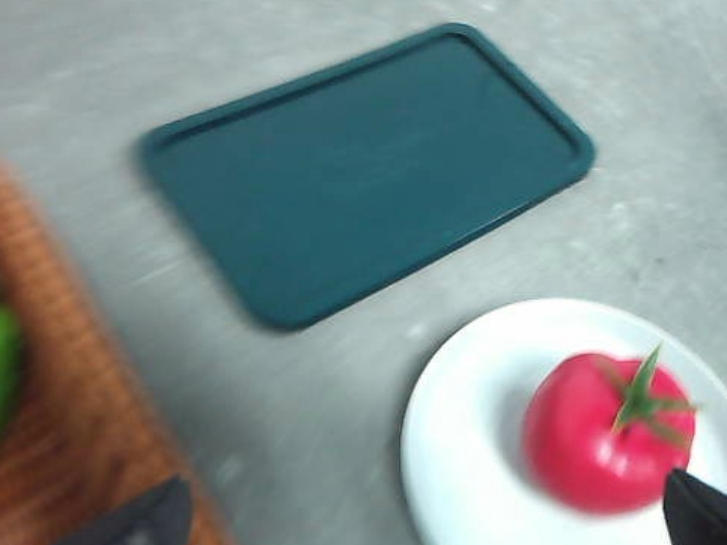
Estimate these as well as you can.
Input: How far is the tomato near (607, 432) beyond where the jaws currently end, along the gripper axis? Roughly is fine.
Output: 0.16 m
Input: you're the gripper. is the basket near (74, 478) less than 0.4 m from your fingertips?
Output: yep
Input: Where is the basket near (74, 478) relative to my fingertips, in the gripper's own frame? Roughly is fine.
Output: left 0.16 m / down 0.10 m / forward 0.16 m
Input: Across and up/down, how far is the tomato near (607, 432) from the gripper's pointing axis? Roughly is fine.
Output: right 0.08 m / down 0.08 m
